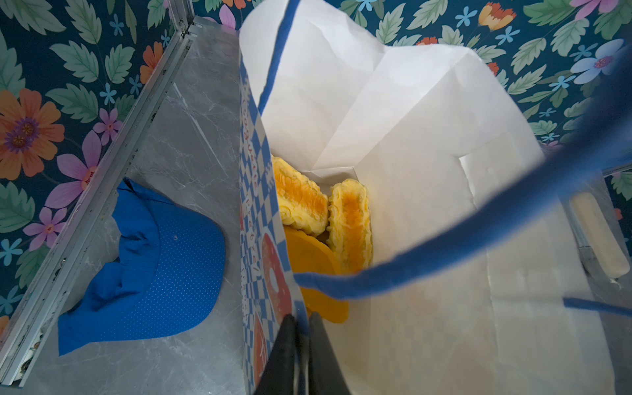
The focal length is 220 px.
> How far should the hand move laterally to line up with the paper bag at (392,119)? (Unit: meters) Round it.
Probably 0.10 meters right.
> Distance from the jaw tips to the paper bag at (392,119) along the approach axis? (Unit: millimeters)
Estimated 180 millimeters.
